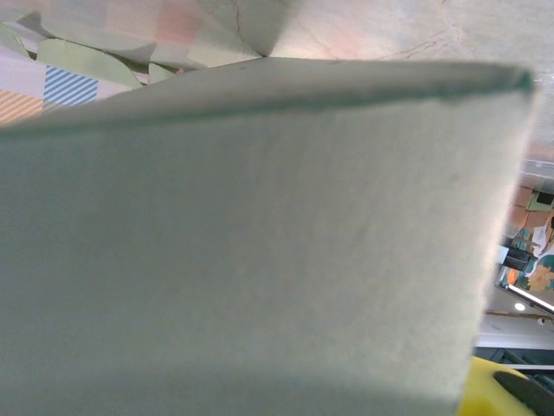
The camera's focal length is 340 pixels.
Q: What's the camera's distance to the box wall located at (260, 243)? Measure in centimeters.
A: 4.8
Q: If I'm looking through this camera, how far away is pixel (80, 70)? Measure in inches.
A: 12.0
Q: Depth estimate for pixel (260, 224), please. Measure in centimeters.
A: 4.8
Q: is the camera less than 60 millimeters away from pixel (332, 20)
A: nope
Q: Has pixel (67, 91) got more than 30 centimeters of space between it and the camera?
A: yep
